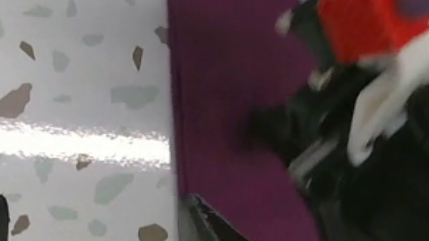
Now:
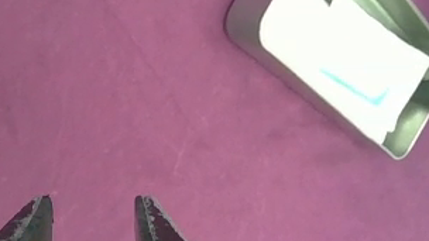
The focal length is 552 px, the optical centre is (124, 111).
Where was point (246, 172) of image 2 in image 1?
hidden
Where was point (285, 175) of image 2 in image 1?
hidden
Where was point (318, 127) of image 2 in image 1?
hidden
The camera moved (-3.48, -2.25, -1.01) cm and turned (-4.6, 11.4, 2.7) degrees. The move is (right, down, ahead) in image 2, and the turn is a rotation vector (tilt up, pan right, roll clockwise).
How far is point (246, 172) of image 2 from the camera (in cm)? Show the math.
Same point in image 1: hidden, so can't triangulate
Depth: about 37.1 cm
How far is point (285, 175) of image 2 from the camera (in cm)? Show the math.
Same point in image 1: hidden, so can't triangulate
Depth: about 39.2 cm
